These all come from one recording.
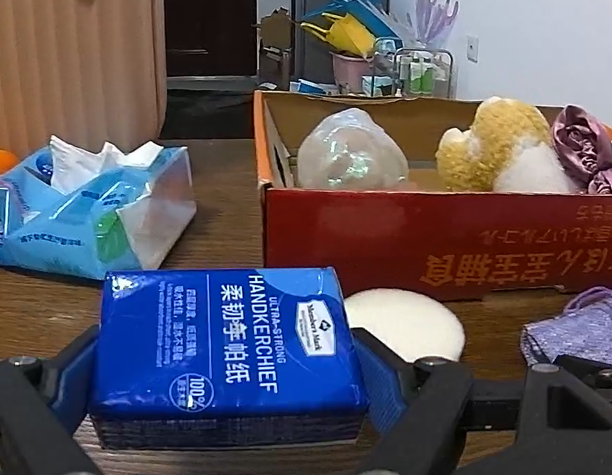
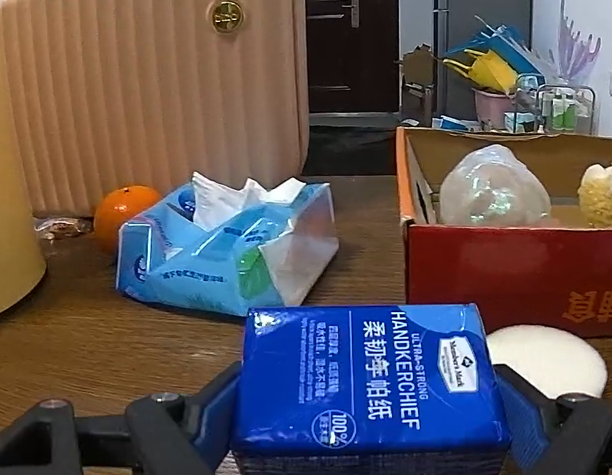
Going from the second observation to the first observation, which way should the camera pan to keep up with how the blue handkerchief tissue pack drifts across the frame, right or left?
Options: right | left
left
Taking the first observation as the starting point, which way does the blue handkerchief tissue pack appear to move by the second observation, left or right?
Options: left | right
right
